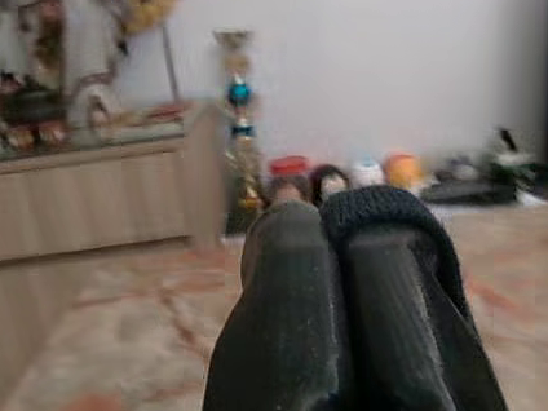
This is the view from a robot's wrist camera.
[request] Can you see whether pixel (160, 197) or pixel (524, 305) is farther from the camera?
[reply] pixel (160, 197)
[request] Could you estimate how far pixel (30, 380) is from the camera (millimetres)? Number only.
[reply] 489
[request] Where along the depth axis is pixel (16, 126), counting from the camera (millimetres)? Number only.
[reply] 934
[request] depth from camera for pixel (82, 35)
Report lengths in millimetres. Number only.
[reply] 1168
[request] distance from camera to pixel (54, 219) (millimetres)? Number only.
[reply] 890
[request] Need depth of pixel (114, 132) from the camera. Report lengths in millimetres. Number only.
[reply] 963
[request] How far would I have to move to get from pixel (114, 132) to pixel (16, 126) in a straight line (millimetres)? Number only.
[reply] 166
